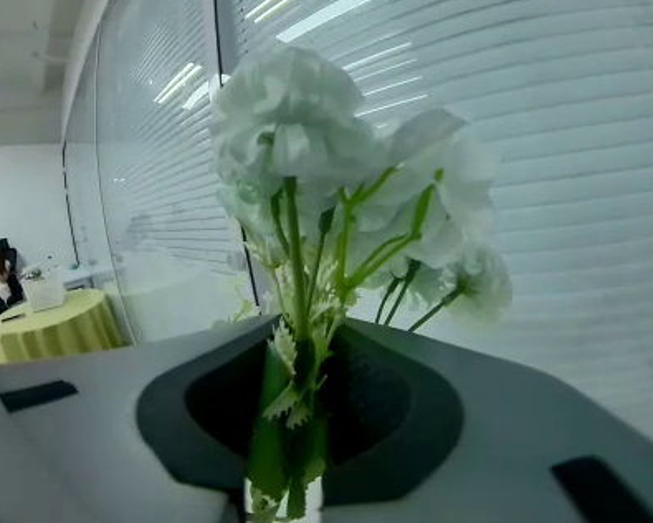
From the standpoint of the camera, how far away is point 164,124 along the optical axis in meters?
0.462

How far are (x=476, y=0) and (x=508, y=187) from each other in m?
0.199

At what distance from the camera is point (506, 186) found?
0.207 m

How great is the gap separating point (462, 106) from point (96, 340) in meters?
1.948

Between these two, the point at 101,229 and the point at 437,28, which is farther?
the point at 101,229

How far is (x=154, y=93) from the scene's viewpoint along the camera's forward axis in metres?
0.461

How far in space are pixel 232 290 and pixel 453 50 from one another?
0.499 metres

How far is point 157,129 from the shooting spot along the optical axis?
19.11 inches

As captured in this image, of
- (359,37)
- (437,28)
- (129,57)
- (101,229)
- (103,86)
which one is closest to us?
(437,28)

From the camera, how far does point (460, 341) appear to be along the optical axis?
0.283 m

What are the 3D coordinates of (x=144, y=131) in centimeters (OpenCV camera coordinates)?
(-51.1, -33.7, 53.1)

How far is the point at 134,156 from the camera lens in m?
0.601

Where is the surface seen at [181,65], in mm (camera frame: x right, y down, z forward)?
(-315, -402, 375)

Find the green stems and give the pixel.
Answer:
[286,436]

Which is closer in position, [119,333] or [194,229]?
[194,229]

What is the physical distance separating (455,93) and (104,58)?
4.879ft

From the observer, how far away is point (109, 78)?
2.140ft

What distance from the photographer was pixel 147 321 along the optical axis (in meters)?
0.913
